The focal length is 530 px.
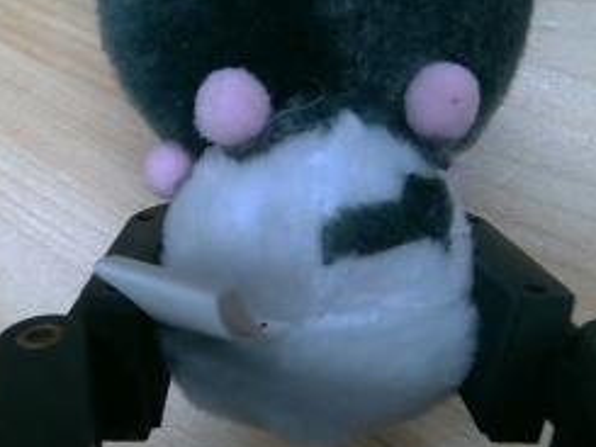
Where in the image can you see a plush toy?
(317, 178)

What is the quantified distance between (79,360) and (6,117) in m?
0.083

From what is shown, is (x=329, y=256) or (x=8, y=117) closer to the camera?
(x=329, y=256)

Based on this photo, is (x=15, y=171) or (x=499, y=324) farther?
(x=15, y=171)

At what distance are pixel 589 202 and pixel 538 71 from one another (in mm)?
30

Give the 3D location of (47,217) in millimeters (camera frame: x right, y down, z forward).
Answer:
(-59, -1, 120)

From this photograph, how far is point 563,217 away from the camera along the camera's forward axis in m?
0.115

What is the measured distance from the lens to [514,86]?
115mm

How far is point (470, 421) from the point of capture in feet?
0.382

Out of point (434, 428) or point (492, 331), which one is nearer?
point (492, 331)

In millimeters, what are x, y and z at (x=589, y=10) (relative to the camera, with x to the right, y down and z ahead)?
(61, -45, 115)

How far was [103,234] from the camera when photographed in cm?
12.0

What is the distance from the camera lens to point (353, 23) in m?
0.064

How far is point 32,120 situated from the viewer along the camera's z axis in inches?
4.74

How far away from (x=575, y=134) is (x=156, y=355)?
0.313 feet

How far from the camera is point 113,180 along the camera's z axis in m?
0.120

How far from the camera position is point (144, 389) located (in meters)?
0.077

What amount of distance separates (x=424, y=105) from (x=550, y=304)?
0.032 m
